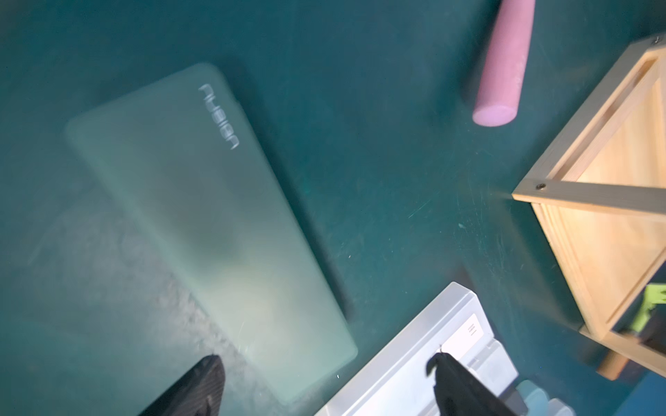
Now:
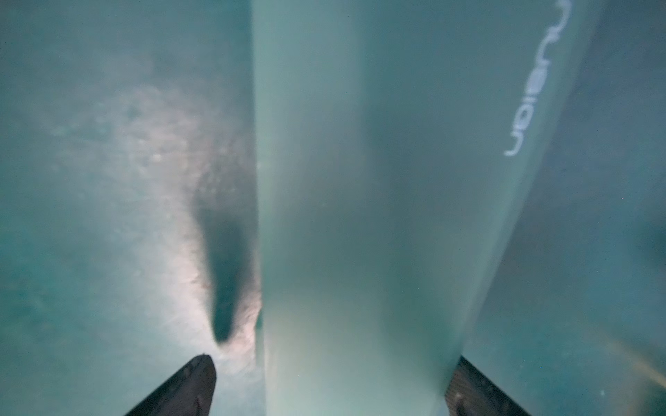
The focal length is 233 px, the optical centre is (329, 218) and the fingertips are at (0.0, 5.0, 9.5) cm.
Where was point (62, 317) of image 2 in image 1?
[89, 367]
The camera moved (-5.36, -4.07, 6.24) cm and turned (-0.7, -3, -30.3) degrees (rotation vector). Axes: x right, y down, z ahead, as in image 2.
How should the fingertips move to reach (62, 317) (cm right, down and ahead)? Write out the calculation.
Same point in image 1: (89, 367)
Lens distortion: small, but non-square pixels can throw off triangulation
Depth by eye ~ 8.8 cm
Right of the camera ~ -10.2 cm
Down from the camera ~ 3.5 cm
Offset = (right, down, depth) - fingertips = (-10.2, 3.5, 8.8) - (0.0, 5.0, 9.5) = (-10.2, -1.5, -0.7) cm
Between the fingers? no
